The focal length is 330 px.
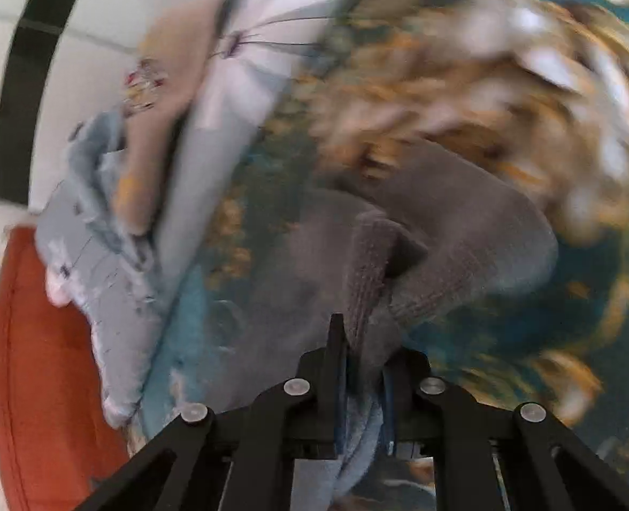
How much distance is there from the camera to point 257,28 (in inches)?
9.46

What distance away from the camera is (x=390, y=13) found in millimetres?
189

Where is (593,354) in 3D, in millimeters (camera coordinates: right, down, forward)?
(106, 41, 88)

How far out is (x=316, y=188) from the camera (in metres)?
0.226

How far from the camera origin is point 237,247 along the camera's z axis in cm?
31.6

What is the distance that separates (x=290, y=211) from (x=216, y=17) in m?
0.275

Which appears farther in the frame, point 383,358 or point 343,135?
point 343,135

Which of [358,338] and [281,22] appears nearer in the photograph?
[358,338]

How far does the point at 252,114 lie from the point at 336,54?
3.69 inches

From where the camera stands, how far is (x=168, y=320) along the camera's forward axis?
472 millimetres

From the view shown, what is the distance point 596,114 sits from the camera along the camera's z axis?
3.56 inches

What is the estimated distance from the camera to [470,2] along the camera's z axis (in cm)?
14.0

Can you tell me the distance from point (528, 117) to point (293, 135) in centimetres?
18.6

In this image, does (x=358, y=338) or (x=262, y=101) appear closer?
(x=358, y=338)

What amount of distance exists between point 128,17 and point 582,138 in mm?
1713

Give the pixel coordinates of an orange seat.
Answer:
(43, 379)

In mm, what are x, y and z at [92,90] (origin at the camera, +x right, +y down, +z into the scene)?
(-1150, -787, 1208)

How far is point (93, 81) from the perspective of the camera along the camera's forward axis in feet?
3.866
